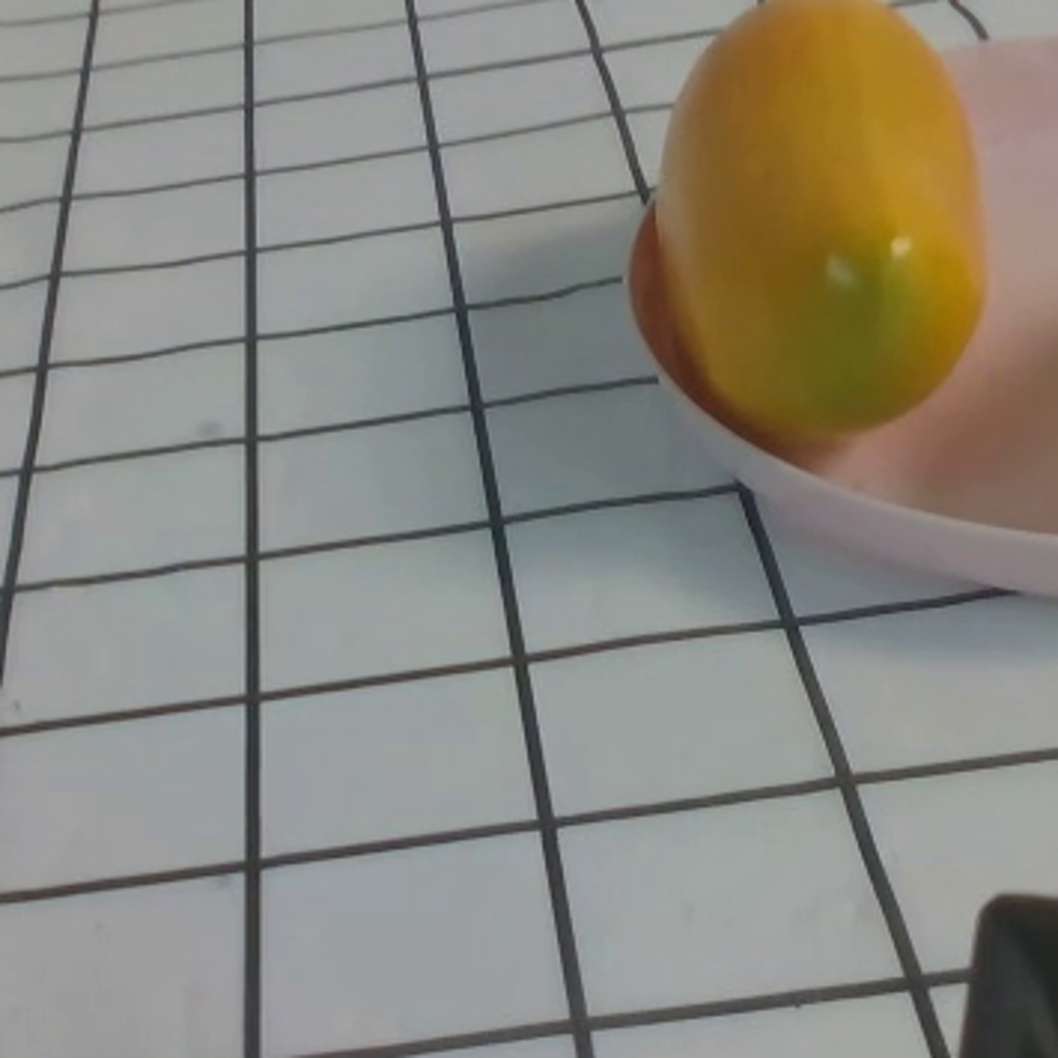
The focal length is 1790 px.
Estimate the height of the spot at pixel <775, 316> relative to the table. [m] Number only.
0.046
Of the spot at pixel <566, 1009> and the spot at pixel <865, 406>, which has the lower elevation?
spot at pixel <566, 1009>
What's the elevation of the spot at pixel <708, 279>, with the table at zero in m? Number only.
0.044
